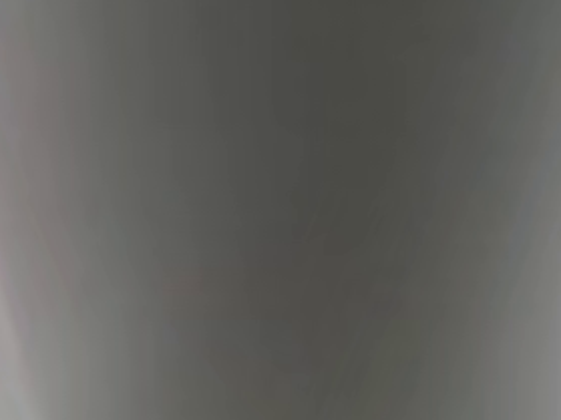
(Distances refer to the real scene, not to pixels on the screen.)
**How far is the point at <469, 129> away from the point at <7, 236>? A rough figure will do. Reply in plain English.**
About 3 centimeters, straight-line.

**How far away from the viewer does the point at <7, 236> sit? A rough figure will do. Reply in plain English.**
Depth: 5 centimeters.

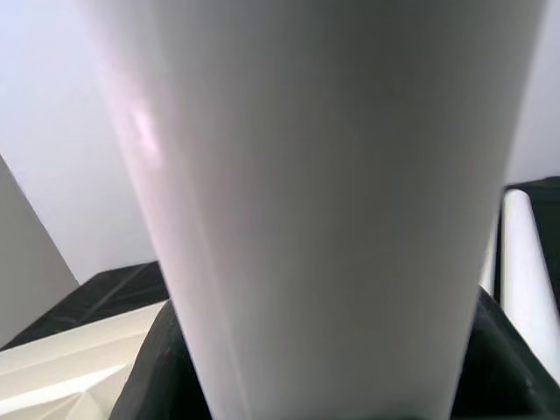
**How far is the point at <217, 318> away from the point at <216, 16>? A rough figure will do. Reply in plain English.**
About 4 centimeters, straight-line.

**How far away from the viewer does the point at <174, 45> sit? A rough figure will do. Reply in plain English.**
Depth: 4 centimeters.

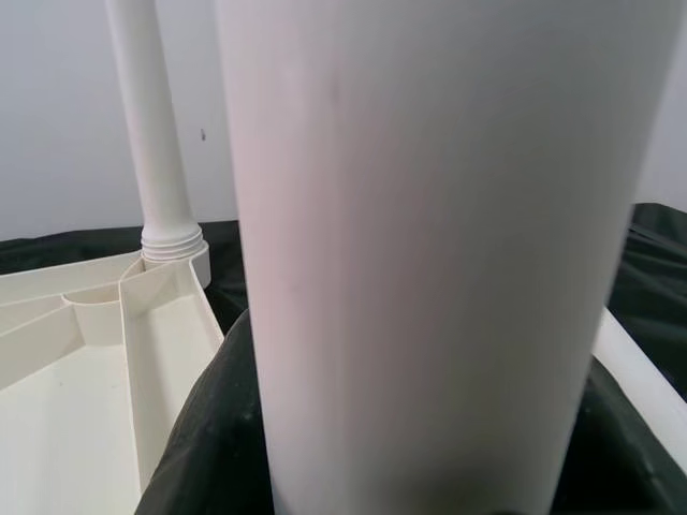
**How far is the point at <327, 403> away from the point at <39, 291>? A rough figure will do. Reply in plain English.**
About 37 centimeters, straight-line.

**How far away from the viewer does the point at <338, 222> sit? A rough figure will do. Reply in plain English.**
Depth: 4 centimeters.

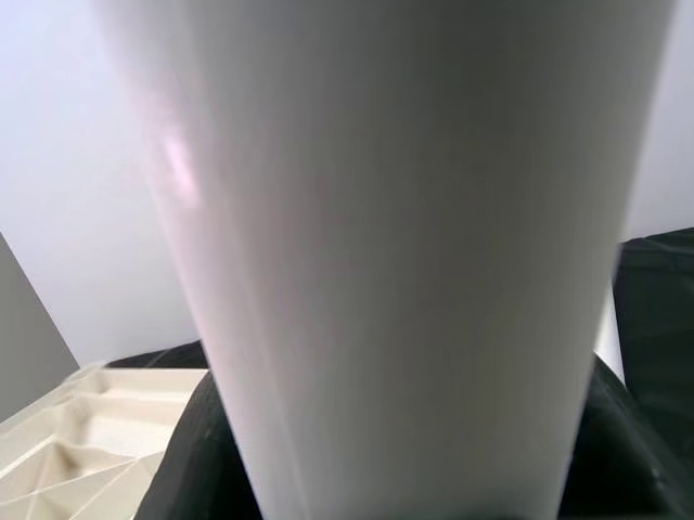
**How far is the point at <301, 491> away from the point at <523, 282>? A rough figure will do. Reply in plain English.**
About 4 centimeters, straight-line.

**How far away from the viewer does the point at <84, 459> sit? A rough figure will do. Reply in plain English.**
Depth: 40 centimeters.

